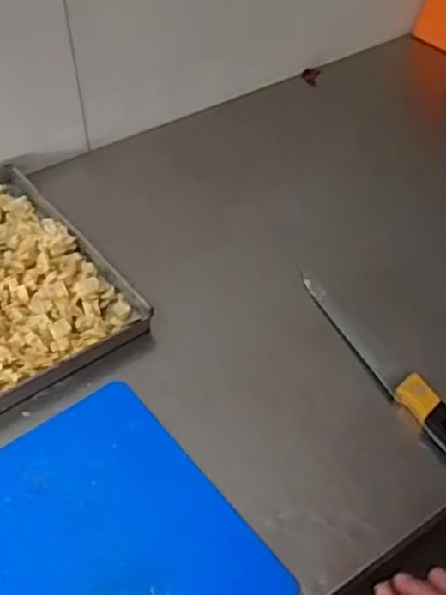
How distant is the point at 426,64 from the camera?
105.8cm

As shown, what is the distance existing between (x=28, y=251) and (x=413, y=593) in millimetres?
487

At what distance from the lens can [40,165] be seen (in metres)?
0.806

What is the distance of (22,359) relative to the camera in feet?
1.958

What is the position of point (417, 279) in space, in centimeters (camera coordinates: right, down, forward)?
(19.7, -1.8, 68.3)

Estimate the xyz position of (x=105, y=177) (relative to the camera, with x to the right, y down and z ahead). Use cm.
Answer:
(-15.3, -15.5, 86.0)

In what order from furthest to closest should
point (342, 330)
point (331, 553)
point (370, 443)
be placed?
point (342, 330)
point (370, 443)
point (331, 553)

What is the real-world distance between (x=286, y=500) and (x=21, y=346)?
0.279 m

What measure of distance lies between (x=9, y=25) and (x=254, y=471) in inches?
21.45

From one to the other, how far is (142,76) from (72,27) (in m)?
0.109

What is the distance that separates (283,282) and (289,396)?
157mm

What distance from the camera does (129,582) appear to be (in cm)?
47.0

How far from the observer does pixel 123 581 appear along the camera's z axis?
1.544ft

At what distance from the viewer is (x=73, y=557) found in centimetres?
48.2

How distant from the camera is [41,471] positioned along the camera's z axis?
52.5 centimetres

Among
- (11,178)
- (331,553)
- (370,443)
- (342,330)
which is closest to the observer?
(331,553)

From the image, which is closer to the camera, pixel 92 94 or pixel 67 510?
pixel 67 510

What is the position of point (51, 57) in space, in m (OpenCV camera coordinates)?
(-0.195, -0.270, 0.754)

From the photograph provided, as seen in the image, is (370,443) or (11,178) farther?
(11,178)

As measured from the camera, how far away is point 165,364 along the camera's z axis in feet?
2.050

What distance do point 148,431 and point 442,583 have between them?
0.258 metres

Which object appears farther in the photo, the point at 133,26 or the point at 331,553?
the point at 133,26

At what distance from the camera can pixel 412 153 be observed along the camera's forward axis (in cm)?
112.3
